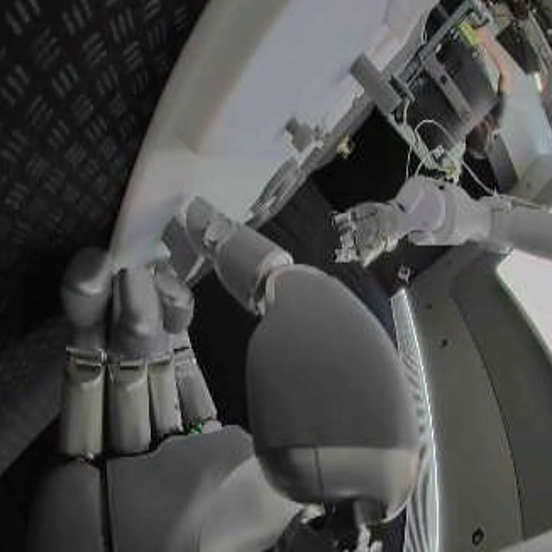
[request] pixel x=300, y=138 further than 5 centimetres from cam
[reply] yep
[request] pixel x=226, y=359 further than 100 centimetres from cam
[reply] nope
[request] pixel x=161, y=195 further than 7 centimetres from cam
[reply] yep
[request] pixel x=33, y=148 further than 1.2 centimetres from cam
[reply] yep
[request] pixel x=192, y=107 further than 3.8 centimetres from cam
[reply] yep
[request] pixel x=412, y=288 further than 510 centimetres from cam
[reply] nope
